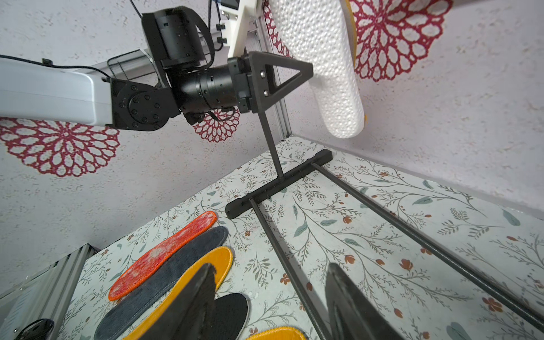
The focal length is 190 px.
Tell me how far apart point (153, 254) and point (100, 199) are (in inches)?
10.99

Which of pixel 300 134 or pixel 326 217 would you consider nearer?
pixel 326 217

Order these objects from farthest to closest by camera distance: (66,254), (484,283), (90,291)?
(66,254)
(90,291)
(484,283)

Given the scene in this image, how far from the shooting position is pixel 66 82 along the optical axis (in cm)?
20.5

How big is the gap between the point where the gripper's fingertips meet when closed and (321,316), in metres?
0.222

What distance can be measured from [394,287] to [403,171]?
0.268 m

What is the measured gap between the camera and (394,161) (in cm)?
46.4

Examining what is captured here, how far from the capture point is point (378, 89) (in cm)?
42.0

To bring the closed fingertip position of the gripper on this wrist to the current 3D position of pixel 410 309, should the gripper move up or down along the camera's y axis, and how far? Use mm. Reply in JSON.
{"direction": "down", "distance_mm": 113}

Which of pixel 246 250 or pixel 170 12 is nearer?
pixel 170 12

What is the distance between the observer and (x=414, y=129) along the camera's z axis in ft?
1.302

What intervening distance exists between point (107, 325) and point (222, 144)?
505 mm

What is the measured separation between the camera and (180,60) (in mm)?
254

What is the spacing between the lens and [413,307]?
23.3 cm

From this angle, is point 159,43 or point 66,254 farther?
point 66,254

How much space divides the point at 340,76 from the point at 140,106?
269 millimetres

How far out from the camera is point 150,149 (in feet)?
1.904

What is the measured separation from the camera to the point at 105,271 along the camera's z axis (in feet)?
1.470

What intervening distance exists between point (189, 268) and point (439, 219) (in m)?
0.447

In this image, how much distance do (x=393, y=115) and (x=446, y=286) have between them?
0.309 meters

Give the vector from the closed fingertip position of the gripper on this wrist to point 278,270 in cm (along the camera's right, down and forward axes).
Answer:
(1.4, 11.4, 22.7)

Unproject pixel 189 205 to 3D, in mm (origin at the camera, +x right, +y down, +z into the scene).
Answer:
(-238, 108, 561)

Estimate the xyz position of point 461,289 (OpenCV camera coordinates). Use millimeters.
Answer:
(235, 141, 232)

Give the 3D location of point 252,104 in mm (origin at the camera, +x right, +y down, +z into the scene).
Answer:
(-23, -77, 255)

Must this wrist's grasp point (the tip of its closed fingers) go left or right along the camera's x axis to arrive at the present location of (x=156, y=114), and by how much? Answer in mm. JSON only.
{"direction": "left", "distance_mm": 154}

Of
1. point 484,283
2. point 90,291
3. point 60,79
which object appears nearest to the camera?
point 60,79

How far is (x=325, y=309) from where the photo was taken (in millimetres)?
259
